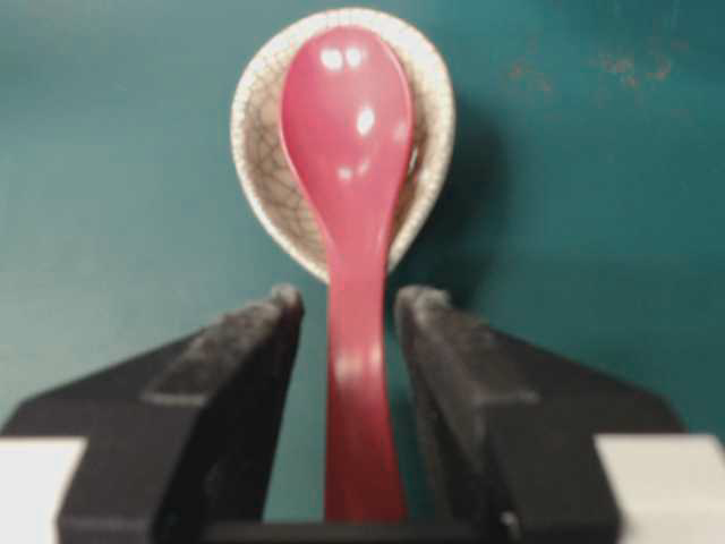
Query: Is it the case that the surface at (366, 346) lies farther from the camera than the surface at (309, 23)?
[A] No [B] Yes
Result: [A] No
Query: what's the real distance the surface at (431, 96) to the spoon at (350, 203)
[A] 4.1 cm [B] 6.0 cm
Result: [A] 4.1 cm
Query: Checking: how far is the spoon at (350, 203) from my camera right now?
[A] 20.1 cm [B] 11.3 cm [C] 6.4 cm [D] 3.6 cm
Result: [A] 20.1 cm
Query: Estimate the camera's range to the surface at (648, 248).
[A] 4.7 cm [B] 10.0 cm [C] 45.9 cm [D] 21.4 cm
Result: [D] 21.4 cm
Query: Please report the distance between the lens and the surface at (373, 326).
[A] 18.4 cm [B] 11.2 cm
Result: [A] 18.4 cm
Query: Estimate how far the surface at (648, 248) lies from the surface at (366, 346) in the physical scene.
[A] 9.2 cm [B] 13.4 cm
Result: [A] 9.2 cm
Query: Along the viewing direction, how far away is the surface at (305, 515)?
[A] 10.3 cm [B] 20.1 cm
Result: [B] 20.1 cm
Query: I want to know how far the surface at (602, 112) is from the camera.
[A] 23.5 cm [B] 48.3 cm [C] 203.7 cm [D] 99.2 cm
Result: [A] 23.5 cm
